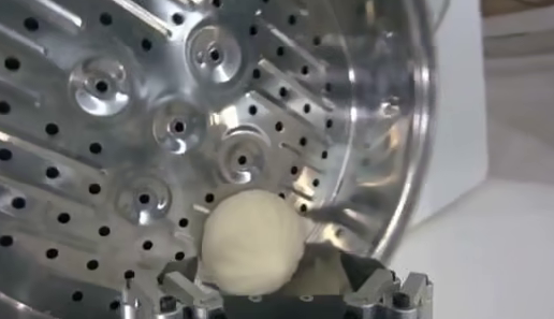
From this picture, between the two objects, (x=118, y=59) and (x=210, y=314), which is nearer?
(x=210, y=314)

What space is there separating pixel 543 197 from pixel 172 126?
637 millimetres

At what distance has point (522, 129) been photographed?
0.827m

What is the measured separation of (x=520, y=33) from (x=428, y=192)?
0.794 m

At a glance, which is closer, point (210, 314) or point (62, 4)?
point (210, 314)

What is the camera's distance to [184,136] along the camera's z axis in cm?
22.6

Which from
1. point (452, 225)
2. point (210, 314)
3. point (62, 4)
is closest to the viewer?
point (210, 314)

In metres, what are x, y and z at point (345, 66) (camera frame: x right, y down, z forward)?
(0.049, -0.067, 0.265)

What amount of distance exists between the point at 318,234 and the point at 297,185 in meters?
0.041

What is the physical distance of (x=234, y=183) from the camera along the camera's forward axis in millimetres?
246

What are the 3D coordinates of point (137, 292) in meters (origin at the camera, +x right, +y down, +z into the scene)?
(-0.064, 0.061, 0.154)

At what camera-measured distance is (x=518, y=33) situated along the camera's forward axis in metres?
1.087

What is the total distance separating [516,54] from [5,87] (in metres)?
1.299

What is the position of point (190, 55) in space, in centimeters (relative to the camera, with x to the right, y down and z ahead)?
(-5.4, -6.4, 22.1)

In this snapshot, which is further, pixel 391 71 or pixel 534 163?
pixel 534 163

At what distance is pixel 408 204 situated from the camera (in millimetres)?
243

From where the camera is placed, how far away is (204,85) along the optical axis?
228mm

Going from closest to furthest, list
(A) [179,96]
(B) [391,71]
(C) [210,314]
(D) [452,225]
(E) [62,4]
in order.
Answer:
(C) [210,314]
(E) [62,4]
(A) [179,96]
(B) [391,71]
(D) [452,225]

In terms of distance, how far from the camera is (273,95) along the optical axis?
252 mm

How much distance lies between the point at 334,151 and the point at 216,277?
0.127 meters

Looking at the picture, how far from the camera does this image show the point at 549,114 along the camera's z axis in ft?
2.827

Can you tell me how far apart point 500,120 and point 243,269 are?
0.876 meters

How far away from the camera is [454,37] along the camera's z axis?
0.546 m
